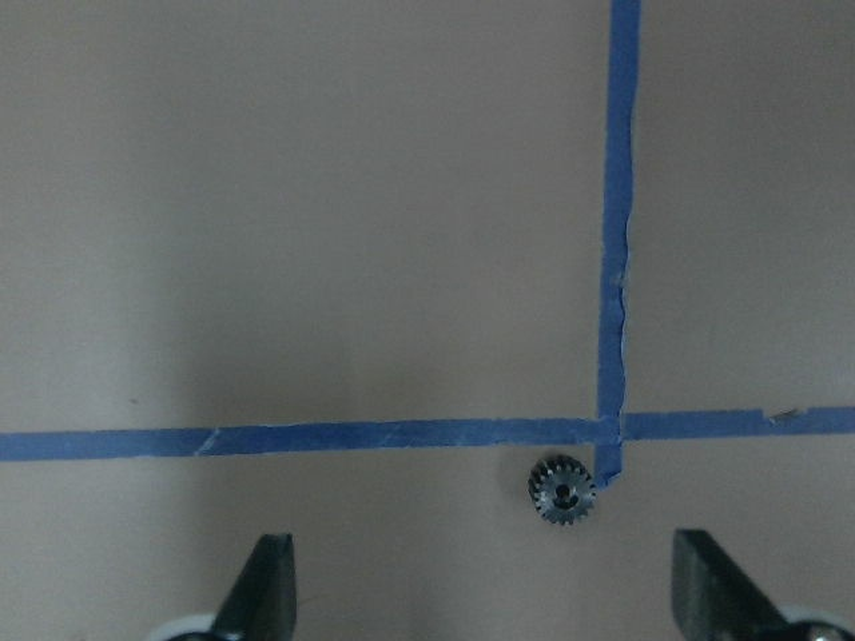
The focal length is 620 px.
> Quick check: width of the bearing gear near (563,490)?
2.1 centimeters
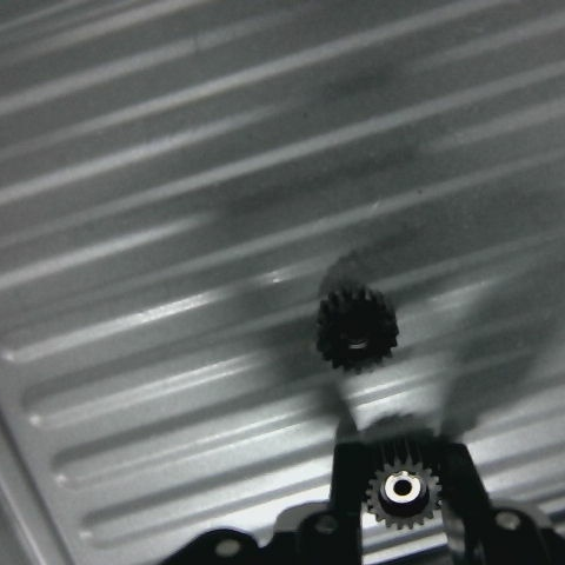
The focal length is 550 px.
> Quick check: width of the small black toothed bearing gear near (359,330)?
2.1 centimeters
